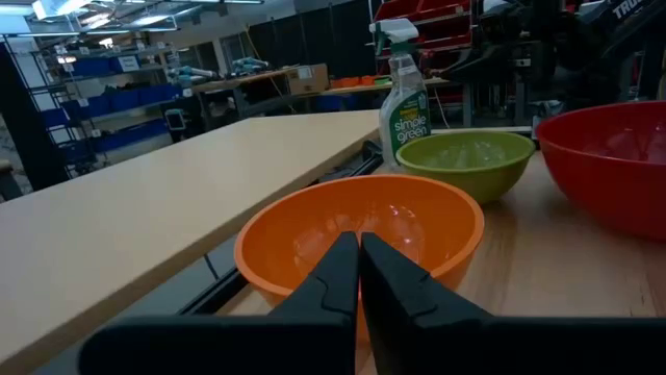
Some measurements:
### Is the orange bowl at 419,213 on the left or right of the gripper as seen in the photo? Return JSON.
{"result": "right"}

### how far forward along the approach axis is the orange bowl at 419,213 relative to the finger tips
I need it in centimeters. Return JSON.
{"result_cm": 23.9}

